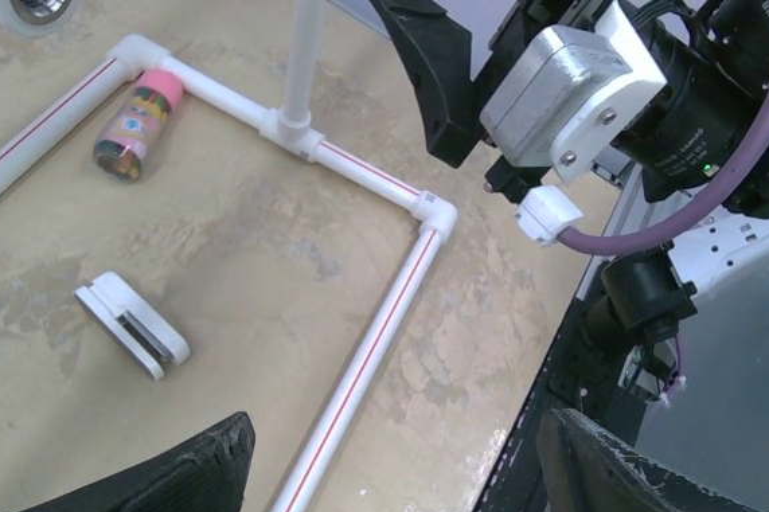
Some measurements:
If a gradient fades the image to black at its bottom edge, which of the pink cap at (157,79) or the white clip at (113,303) would be dimmed more? Format: JSON
Answer: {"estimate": "the white clip"}
With pixel rows counted downward from the top edge, which has the larger row number, the white clip or the pink cap at (157,79)? Format: JSON
Answer: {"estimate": "the white clip"}
If a hook dragged the white clip horizontally until it reached the nearer side edge of the picture, would it move left or right? Format: JSON
Answer: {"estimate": "left"}
